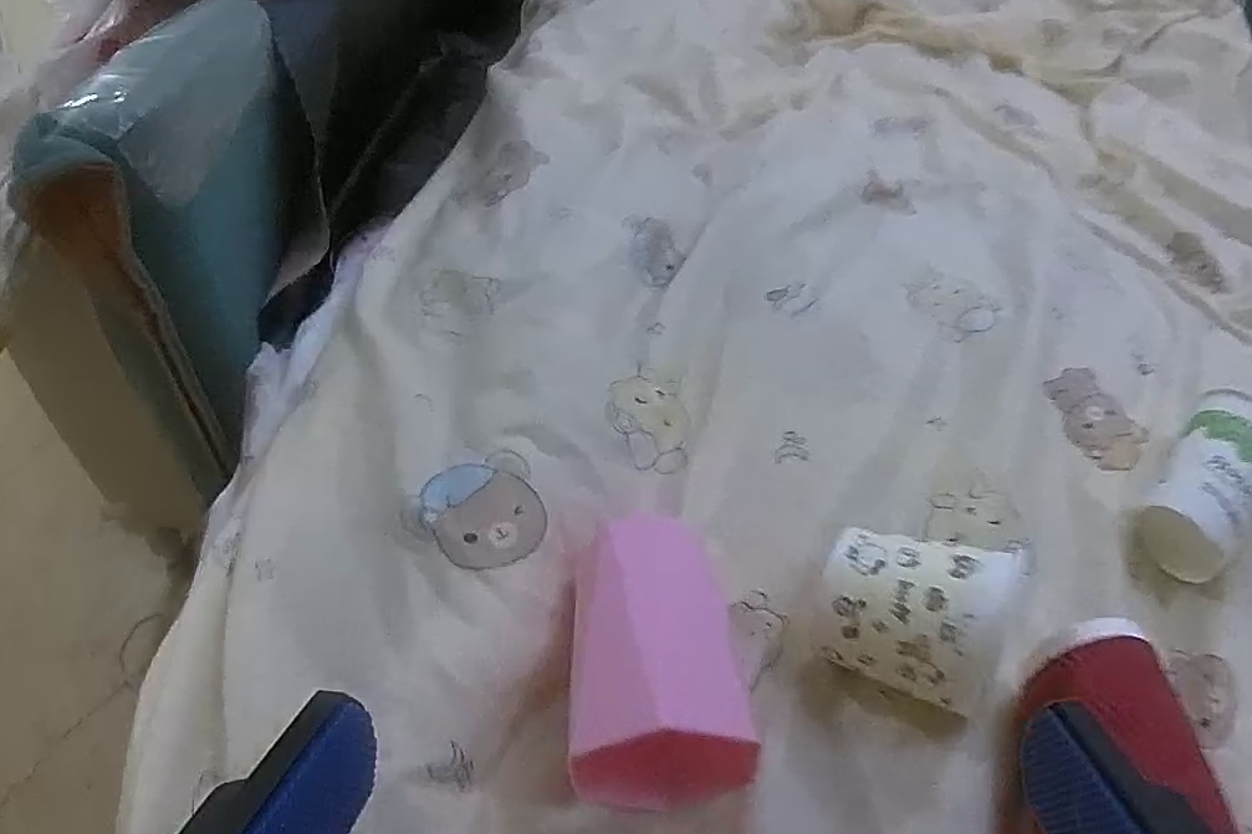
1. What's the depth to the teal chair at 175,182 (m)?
The depth is 0.275 m.
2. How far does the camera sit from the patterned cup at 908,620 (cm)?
25.9 cm from the camera.
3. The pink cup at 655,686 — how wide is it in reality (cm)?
5.5 cm
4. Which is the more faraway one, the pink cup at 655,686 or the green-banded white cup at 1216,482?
The green-banded white cup sits farther back.
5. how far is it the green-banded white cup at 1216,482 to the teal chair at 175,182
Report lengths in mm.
Just about 503 mm.
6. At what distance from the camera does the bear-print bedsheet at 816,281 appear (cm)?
Somewhere near 43.5 cm.
